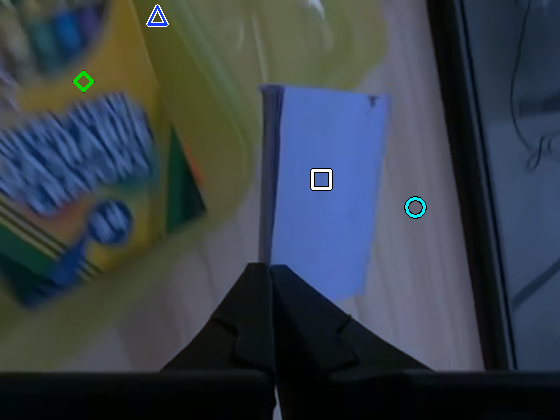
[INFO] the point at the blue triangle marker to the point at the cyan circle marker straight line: 244 mm
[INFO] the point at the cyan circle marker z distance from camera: 341 mm
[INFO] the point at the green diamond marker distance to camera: 134 mm
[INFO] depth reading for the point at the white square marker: 136 mm
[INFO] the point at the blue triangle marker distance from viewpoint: 163 mm
